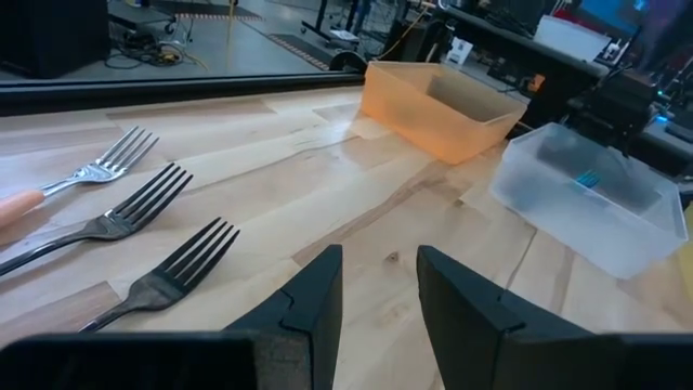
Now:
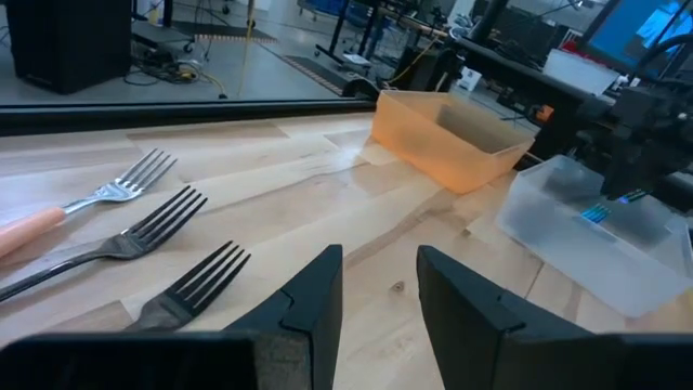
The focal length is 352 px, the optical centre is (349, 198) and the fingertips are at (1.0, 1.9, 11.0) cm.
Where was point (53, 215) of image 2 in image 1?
[30, 198]
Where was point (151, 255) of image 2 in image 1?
[136, 235]
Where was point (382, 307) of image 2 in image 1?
[377, 277]
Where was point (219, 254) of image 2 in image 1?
[207, 231]
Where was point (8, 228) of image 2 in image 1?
out of view
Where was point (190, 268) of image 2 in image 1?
[177, 246]
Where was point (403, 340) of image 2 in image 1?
[399, 309]
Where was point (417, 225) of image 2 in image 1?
[410, 197]
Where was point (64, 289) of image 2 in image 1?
[48, 271]
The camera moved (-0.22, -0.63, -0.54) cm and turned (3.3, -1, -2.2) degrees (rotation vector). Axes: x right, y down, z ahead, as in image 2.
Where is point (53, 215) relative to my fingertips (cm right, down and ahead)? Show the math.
Match in image 1: (30, 198)
Lens distortion: small
With the camera's turn undone = (30, 198) rotated by (-3.3, 1, 2.2) degrees = (41, 206)
Shift in x = 41 - 53 = -12 px
Pixels from centre = 41 - 349 = -308 px
Depth = (focal length × move right - pixels from centre × move ahead) / shift = (352 × (-0.22) - (-308) × (-0.54)) / (-12) = (-77.44 - 166.32) / (-12) = -243.76 / (-12) = 20.3 cm
Right of the camera ≈ -17.4 cm
Down from the camera ≈ 1.0 cm
From the fingertips = (right, down, depth) - fingertips = (-17.4, 1.0, 20.3) - (1.0, 1.9, 11.0) = (-18.4, -0.9, 9.3) cm
Between the fingers? no
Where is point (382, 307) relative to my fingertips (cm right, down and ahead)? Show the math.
Match in image 1: (377, 277)
Lens distortion: small
With the camera's turn undone = (377, 277) rotated by (-3.3, 1, 2.2) degrees = (380, 300)
Shift in y = 300 - 307 = -7 px, too small to triangulate
Estimated depth ≈ 25.5 cm
Right of the camera = (x - centre x) × depth / focal length = (382 - 349) × 25.5 / 352 = 2.4 cm
Down from the camera = (y - centre y) × depth / focal length = (307 - 198) × 25.5 / 352 = 7.9 cm
From the fingertips = (right, down, depth) - fingertips = (2.4, 7.9, 25.5) - (1.0, 1.9, 11.0) = (1.4, 6.0, 14.5) cm
Between the fingers? no
